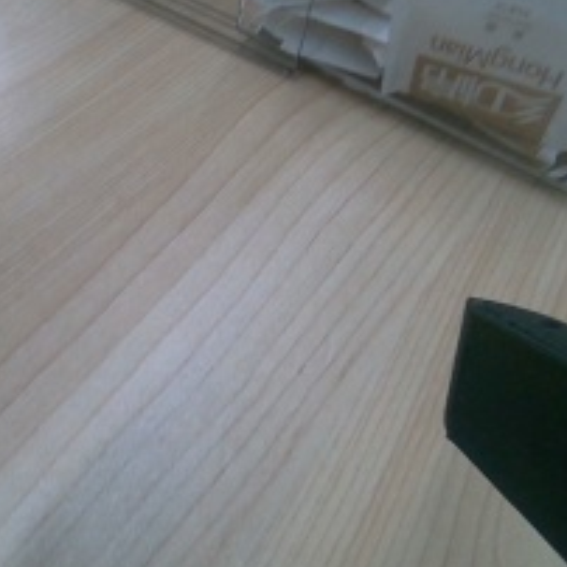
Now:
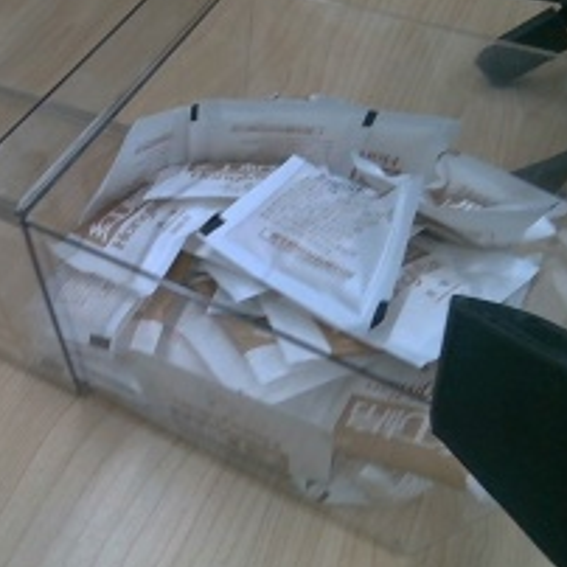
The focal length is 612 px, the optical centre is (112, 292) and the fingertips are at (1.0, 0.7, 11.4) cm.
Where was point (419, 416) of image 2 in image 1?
out of view
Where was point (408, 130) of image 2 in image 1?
out of view
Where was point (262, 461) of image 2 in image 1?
[513, 123]
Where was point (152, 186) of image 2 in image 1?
out of view
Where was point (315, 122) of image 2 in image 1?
out of view
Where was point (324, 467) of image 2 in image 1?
out of view
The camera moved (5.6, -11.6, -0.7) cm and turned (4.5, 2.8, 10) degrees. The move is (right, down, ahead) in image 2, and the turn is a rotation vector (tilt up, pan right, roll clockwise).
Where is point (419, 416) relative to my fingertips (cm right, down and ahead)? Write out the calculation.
In image 1: out of view, so can't triangulate
Estimated depth ≈ 16.8 cm
Right of the camera = (x - centre x) · depth / focal length = (419 - 112) · 16.8 / 612 = 8.4 cm
Down from the camera = (y - centre y) · depth / focal length = (416 - 292) · 16.8 / 612 = 3.4 cm
From the fingertips = (right, down, depth) - fingertips = (8.4, 3.4, 16.8) - (1.0, 0.7, 11.4) = (7.4, 2.7, 5.4) cm
Would the fingertips close on that exact spot? no
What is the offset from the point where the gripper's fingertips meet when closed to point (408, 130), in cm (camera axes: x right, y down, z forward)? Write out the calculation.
In image 1: out of view, so can't triangulate
Estimated depth ≈ 22.8 cm
Right of the camera = (x - centre x) · depth / focal length = (408 - 112) · 22.8 / 612 = 11.0 cm
Down from the camera = (y - centre y) · depth / focal length = (130 - 292) · 22.8 / 612 = -6.0 cm
From the fingertips = (right, down, depth) - fingertips = (11.0, -6.0, 22.8) - (1.0, 0.7, 11.4) = (10.0, -6.7, 11.4) cm
Would the fingertips close on that exact spot? no
